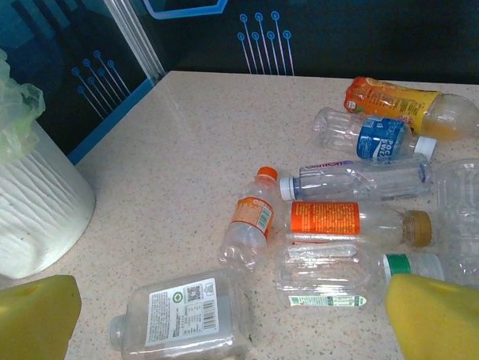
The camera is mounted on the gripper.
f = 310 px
If you swept your eyes down from the top edge of the picture, which of the flat white-labelled bottle near column 182, row 315 or the orange-capped bottle near column 249, row 224 would you come to first?
Options: the orange-capped bottle | the flat white-labelled bottle

the orange-capped bottle

In OpenGL-style texture coordinates with v = 0 at the bottom of the image, which has the greater v, the orange-capped bottle near column 249, row 224 or the flat white-labelled bottle near column 182, row 315?
Options: the orange-capped bottle | the flat white-labelled bottle

the orange-capped bottle

Taking leftward in the camera view as positive, is the sideways position of the flat white-labelled bottle near column 182, row 315 minus that of the gripper positive or negative?
Options: positive | negative

positive

